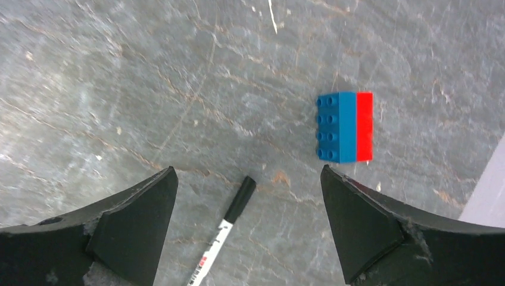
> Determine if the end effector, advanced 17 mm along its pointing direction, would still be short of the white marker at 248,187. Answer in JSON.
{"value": true}
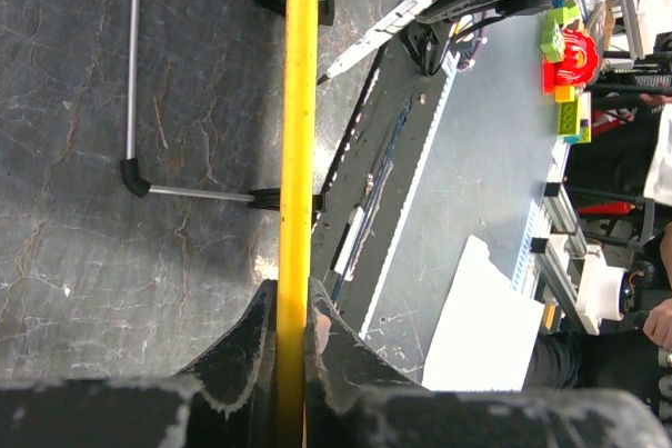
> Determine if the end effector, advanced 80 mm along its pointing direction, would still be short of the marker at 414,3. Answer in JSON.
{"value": true}
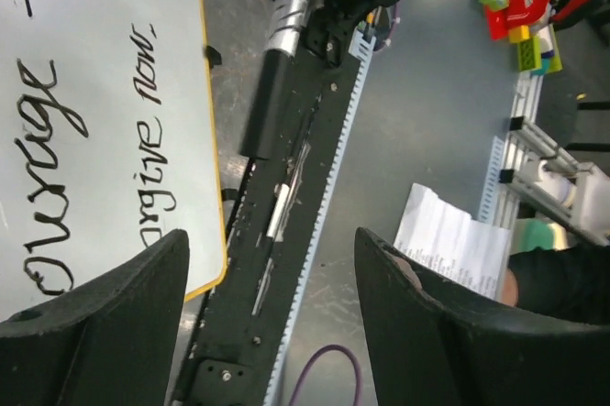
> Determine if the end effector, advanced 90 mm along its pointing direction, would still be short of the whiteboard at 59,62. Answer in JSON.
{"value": true}
